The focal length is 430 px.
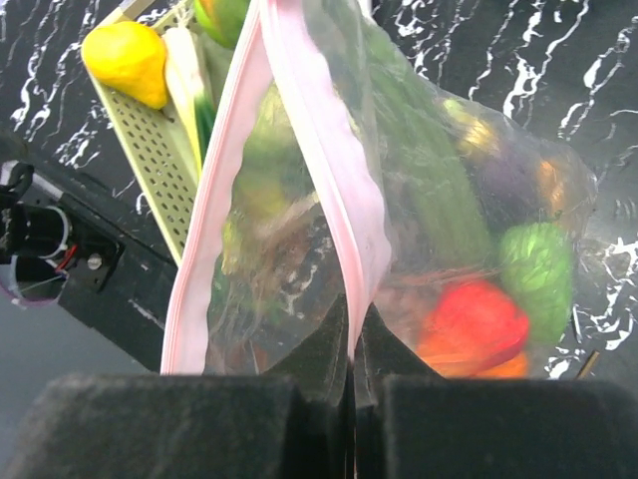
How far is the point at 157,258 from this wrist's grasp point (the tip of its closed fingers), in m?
0.43

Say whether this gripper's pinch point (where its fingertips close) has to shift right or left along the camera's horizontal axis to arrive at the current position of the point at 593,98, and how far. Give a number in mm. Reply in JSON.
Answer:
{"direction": "right", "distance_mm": 242}

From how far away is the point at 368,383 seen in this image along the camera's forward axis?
7.4 cm

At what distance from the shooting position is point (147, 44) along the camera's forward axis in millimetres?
452

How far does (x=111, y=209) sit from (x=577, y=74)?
541 millimetres

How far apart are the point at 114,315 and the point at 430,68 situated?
1.509 ft

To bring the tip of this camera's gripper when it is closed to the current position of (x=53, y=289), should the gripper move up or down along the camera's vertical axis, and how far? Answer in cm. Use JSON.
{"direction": "down", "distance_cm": 4.6}

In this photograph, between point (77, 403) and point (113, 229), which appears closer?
point (77, 403)

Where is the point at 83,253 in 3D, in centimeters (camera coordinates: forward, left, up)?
(55.8, 29.0, -1.8)

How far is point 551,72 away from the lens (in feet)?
1.25

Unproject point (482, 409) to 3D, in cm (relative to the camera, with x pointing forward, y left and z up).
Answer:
(3.2, -1.3, -1.3)

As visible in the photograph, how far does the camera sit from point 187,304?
137mm

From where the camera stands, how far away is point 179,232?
1.423ft

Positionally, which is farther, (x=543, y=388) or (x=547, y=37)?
(x=547, y=37)

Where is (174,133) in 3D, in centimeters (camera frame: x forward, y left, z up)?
(52.0, 16.6, 12.3)

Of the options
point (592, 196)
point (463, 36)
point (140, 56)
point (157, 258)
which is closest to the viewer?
point (592, 196)

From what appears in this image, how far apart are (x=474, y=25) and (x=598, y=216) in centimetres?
21.7

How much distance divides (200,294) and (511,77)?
0.38 meters

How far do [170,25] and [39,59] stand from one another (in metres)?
0.25

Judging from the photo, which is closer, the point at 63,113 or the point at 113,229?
the point at 113,229

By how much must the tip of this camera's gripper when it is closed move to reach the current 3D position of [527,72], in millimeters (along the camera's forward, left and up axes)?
(240, -190, 176)

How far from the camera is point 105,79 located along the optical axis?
45.4 centimetres

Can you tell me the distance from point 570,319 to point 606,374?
0.177ft

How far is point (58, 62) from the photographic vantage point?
2.004 ft

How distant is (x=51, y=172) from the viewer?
60.1cm

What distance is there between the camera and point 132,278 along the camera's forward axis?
54.1 cm

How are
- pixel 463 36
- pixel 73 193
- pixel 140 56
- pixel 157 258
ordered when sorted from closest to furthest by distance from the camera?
pixel 463 36 < pixel 140 56 < pixel 157 258 < pixel 73 193
